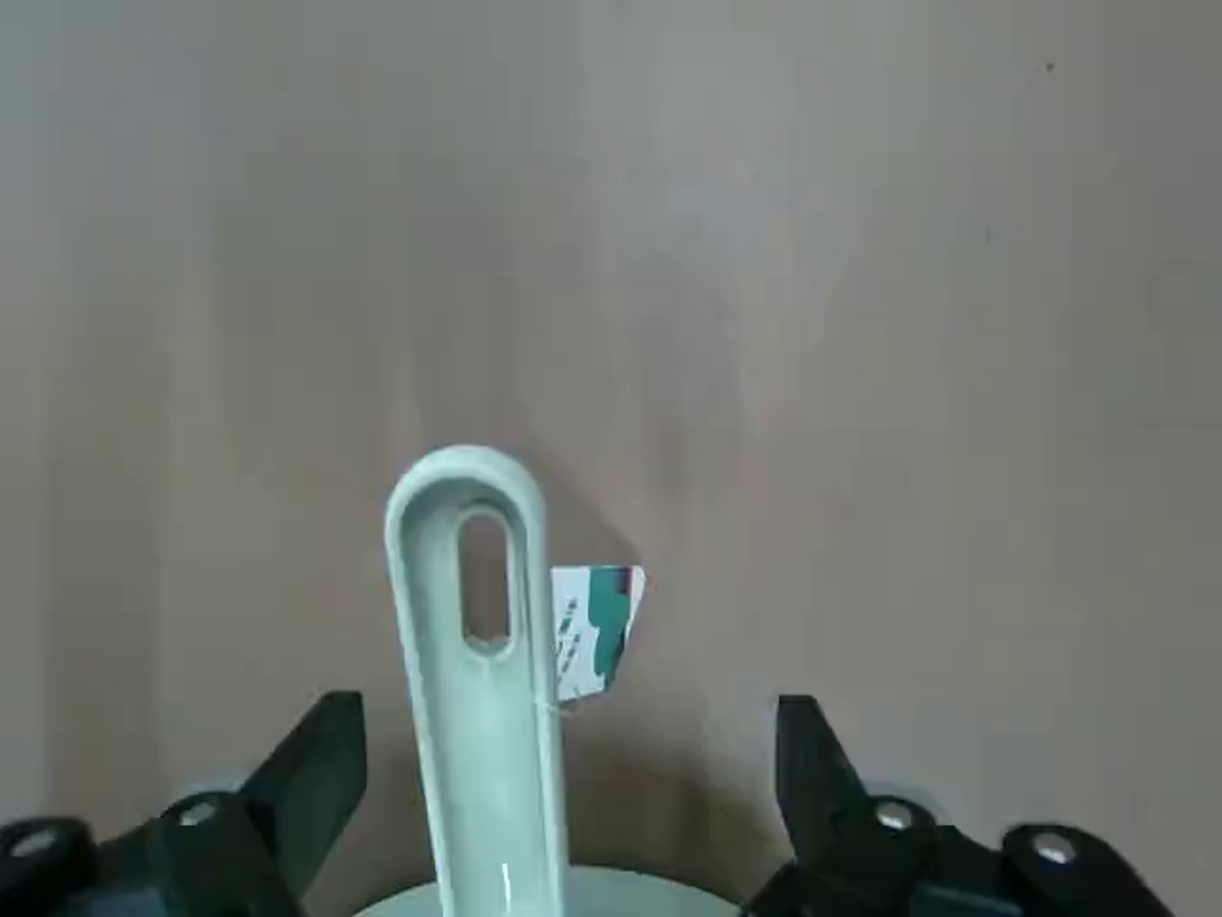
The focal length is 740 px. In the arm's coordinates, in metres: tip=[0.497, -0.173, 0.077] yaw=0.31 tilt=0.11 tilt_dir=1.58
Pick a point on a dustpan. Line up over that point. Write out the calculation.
Dustpan: at (482, 696)
Going straight down, the gripper lands at: (584, 629)
Gap right in the image: about -0.024 m
Gap up in the image: about -0.006 m
Image right, in the arm's axes = (cos(yaw), sin(yaw)) = (cos(0.31), sin(0.31)) = (0.952, 0.305)
Image up, in the arm's axes = (-sin(yaw), cos(yaw)) = (-0.305, 0.952)
Move = gap right * image right + gap up * image up = -0.024 * (0.952, 0.305) + (-0.006) * (-0.305, 0.952) = (-0.021, -0.013) m
Target = tip + move = (0.497, -0.173) + (-0.021, -0.013) = (0.476, -0.186) m
Length of the move = sqrt((-0.021)^2 + (-0.013)^2) = 0.025 m
Lined up already (within 0.02 m)? 0.025 >= 0.02, so no
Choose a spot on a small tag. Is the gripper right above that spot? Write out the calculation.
Small tag: at (596, 600)
Going straight down, the gripper lands at: (584, 629)
Gap right in the image: about 0.004 m
Gap up in the image: about 0.008 m
Image right, in the arm's axes = (cos(yaw), sin(yaw)) = (cos(0.31), sin(0.31)) = (0.952, 0.305)
Image up, in the arm's axes = (-sin(yaw), cos(yaw)) = (-0.305, 0.952)
Move = gap right * image right + gap up * image up = 0.004 * (0.952, 0.305) + 0.008 * (-0.305, 0.952) = (0.001, 0.009) m
Target = tip + move = (0.497, -0.173) + (0.001, 0.009) = (0.498, -0.164) m
Length of the move = sqrt(0.001^2 + 0.009^2) = 0.009 m
Lined up (within 0.02 m)? 0.009 < 0.02, so yes
